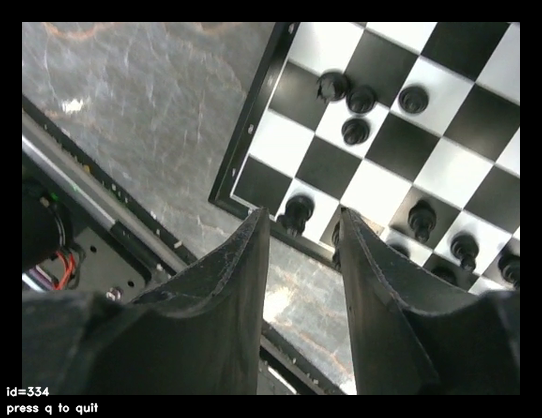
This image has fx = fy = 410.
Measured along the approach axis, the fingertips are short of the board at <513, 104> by 75 mm.
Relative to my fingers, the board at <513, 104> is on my right.
